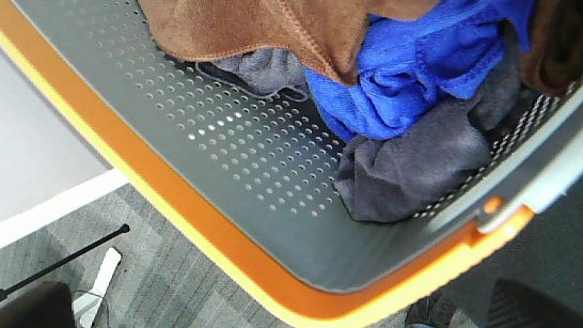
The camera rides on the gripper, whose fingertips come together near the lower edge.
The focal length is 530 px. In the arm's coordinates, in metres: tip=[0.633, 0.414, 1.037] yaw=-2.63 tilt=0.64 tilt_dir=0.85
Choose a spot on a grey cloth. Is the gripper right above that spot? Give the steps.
Grey cloth: at (412, 166)
Spot straight below the gripper: (515, 65)
Offset right in the picture ≈ -0.035 m
Offset up in the picture ≈ -0.060 m
Picture right, in the arm's axes = (cos(yaw), sin(yaw)) = (cos(-2.63), sin(-2.63)) = (-0.872, -0.490)
Picture up, in the arm's axes = (-sin(yaw), cos(yaw)) = (0.490, -0.872)
Move = offset right × picture right + offset up × picture up = -0.035 × (-0.872, -0.490) + (-0.060) × (0.490, -0.872) = (0.001, 0.069) m
New position = tip + move = (0.633, 0.414) + (0.001, 0.069) = (0.634, 0.483) m
Distance to move = √(0.001² + 0.069²) = 0.069 m
Lined up (within 0.02 m)? 0.069 ≥ 0.02, so no
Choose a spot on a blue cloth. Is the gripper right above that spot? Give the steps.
Blue cloth: at (432, 44)
Spot straight below the gripper: (515, 65)
Offset right in the picture ≈ -0.043 m
Offset up in the picture ≈ 0.003 m
Picture right, in the arm's axes = (cos(yaw), sin(yaw)) = (cos(-2.63), sin(-2.63)) = (-0.872, -0.490)
Picture up, in the arm's axes = (-sin(yaw), cos(yaw)) = (0.490, -0.872)
Move = offset right × picture right + offset up × picture up = -0.043 × (-0.872, -0.490) + 0.003 × (0.490, -0.872) = (0.039, 0.018) m
New position = tip + move = (0.633, 0.414) + (0.039, 0.018) = (0.672, 0.432) m
Distance to move = √(0.039² + 0.018²) = 0.043 m
Lined up (within 0.02 m)? 0.043 ≥ 0.02, so no
